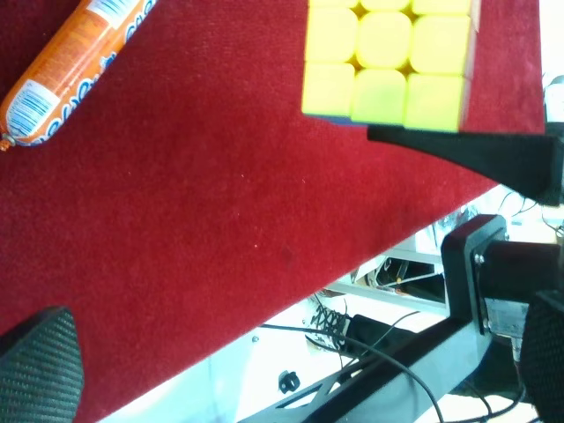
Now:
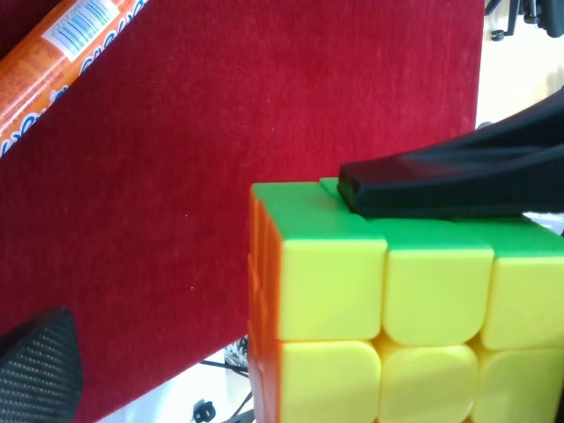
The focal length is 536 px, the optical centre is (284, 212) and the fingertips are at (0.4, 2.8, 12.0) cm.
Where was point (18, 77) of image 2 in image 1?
[69, 47]
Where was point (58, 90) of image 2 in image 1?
[107, 56]
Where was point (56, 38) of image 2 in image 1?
[100, 8]
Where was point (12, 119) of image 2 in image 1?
[69, 85]
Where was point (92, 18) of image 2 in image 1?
out of view
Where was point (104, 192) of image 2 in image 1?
[162, 155]
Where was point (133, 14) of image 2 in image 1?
out of view
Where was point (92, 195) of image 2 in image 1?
[152, 157]
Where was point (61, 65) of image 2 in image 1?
[107, 34]
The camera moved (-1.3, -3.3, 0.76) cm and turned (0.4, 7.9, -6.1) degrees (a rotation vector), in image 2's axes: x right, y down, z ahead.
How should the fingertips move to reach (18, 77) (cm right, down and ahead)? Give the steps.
In image 1: (69, 47)
Lens distortion: small
With the camera's turn undone = (69, 47) rotated by (-0.4, -7.9, 6.1) degrees = (-1, 13)
Parallax in y = 13 - 77 = -64 px
Pixels from centre = 13 - 212 = -199 px
Depth = (focal length · move down - pixels from centre · move ahead) / parallax = (536 · (-3.3) - (-199) · 0.76) / (-64) = (-1768.8 - (-151.24)) / (-64) = -1617.56 / (-64) = 25.3 cm
Right of the camera ≈ -12.4 cm
Down from the camera ≈ -6.3 cm
Offset = (right, down, depth) - fingertips = (-12.4, -6.3, 25.3) - (0.4, 2.8, 12.0) = (-12.8, -9.1, 13.3) cm
Between the fingers? no
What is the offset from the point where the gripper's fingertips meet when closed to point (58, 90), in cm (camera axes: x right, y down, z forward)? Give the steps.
In image 1: (107, 56)
Lens distortion: small
With the camera's turn undone = (107, 56) rotated by (-0.4, -7.9, 6.1) degrees = (40, 29)
Parallax in y = 29 - 90 = -61 px
Pixels from centre = 29 - 212 = -183 px
Depth = (focal length · move down - pixels from centre · move ahead) / parallax = (536 · (-3.3) - (-183) · 0.76) / (-61) = (-1768.8 - (-139.08)) / (-61) = -1629.72 / (-61) = 26.7 cm
Right of the camera ≈ -11.1 cm
Down from the camera ≈ -6.0 cm
Offset = (right, down, depth) - fingertips = (-11.1, -6.0, 26.7) - (0.4, 2.8, 12.0) = (-11.5, -8.8, 14.7) cm
Between the fingers? no
